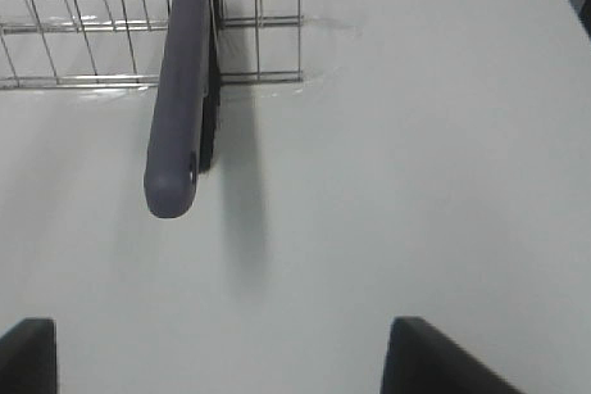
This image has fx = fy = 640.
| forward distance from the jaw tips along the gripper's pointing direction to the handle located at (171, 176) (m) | 0.217 |
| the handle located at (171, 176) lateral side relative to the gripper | left |
